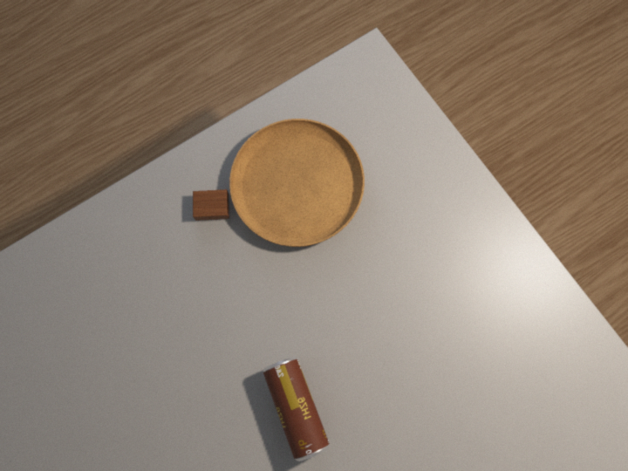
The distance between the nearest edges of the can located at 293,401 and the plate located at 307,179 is 16.4cm.
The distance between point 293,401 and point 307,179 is 34.3cm.
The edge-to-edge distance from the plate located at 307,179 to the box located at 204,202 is 0.6cm.
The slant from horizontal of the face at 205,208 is 0°.
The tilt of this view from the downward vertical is 14°.
